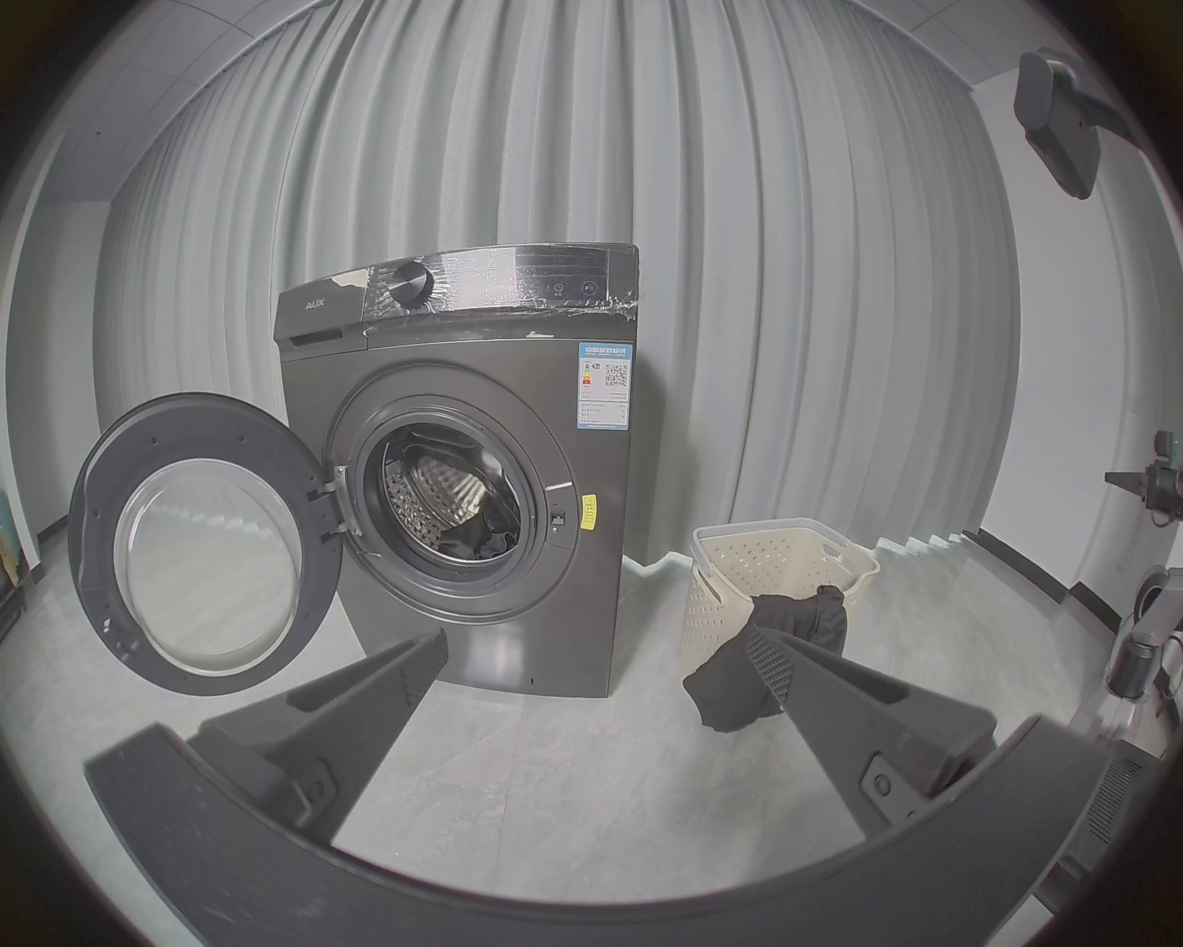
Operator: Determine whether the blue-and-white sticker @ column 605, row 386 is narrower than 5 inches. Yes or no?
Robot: Yes
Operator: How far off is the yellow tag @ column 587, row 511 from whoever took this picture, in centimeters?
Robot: 46.3 centimeters
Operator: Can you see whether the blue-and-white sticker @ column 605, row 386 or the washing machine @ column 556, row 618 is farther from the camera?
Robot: The washing machine
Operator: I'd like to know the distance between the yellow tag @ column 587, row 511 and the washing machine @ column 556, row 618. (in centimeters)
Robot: 22.0 centimeters
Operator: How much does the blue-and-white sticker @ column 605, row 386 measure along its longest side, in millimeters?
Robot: 110 millimeters
